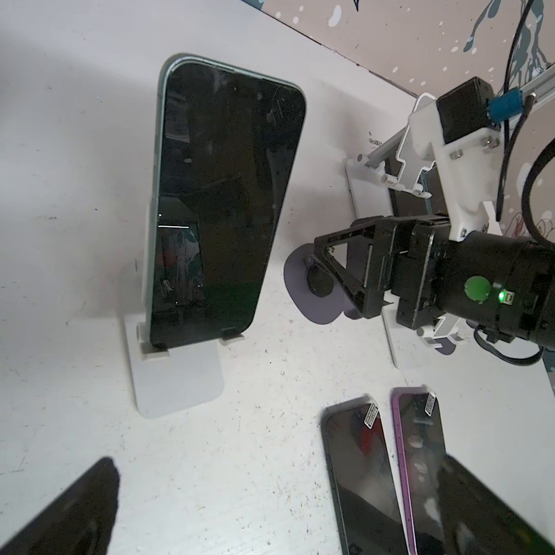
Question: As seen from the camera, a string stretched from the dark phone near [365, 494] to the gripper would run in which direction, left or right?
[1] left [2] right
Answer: 1

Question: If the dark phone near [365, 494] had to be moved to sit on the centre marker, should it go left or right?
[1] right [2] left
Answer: 2

